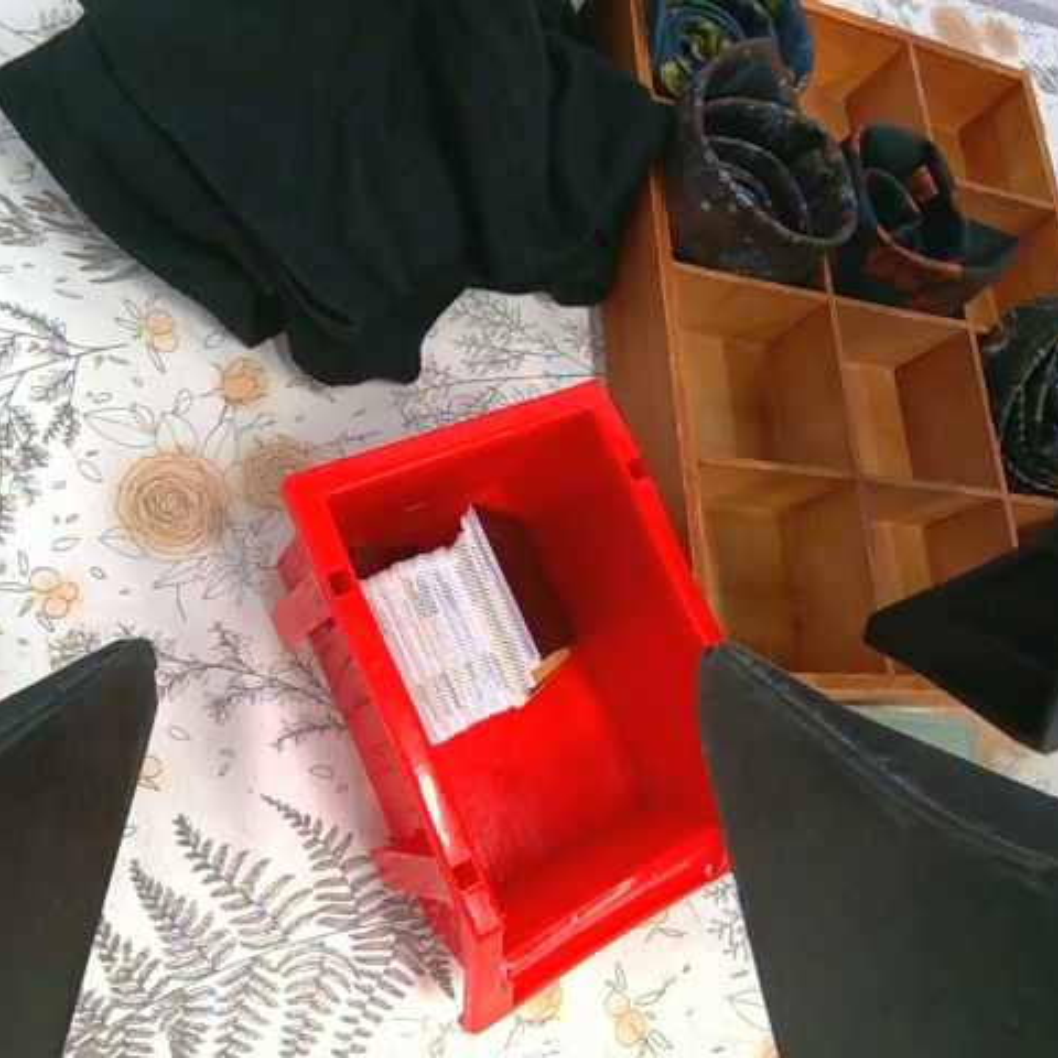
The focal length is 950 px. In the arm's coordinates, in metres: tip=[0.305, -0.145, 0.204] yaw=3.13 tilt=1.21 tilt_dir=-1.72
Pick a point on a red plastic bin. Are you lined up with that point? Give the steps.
Red plastic bin: pixel (549, 814)
Going straight down, the gripper lands at: (238, 762)
Gap right in the picture: about 0.118 m
Gap up in the picture: about -0.016 m
Picture right, in the arm's axes = (cos(yaw), sin(yaw)) = (cos(3.13), sin(3.13)) = (-1.000, 0.012)
Picture up, in the arm's axes = (-sin(yaw), cos(yaw)) = (-0.012, -1.000)
Move = gap right * picture right + gap up * picture up = 0.118 * (-1.000, 0.012) + (-0.016) * (-0.012, -1.000) = (-0.118, 0.017) m
Goal = tip + move = (0.305, -0.145) + (-0.118, 0.017) = (0.187, -0.128) m
Length of the move = sqrt((-0.118)^2 + 0.017^2) = 0.119 m
Lined up (within 0.02 m)? 0.119 >= 0.02, so no
